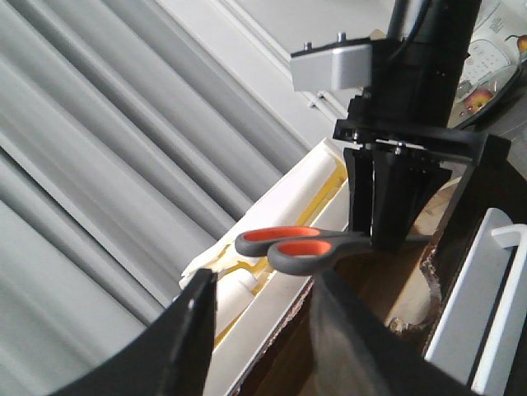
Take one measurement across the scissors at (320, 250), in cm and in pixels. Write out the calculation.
Physical size: about 9.3 cm
Edge pixels: (237, 250), (370, 250)
Size in the image = 370 - 237 = 133 px
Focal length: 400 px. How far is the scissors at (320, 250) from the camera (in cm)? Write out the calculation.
Depth = focal length * physical size / size in the image = 400 * 9.3 / 133 = 28.0 cm
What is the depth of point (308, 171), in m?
0.40
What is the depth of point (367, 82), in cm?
24.6
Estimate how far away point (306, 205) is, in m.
0.38
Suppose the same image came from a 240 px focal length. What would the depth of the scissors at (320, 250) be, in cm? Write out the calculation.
Depth = focal length * physical size / size in the image = 240 * 9.3 / 133 = 16.8 cm
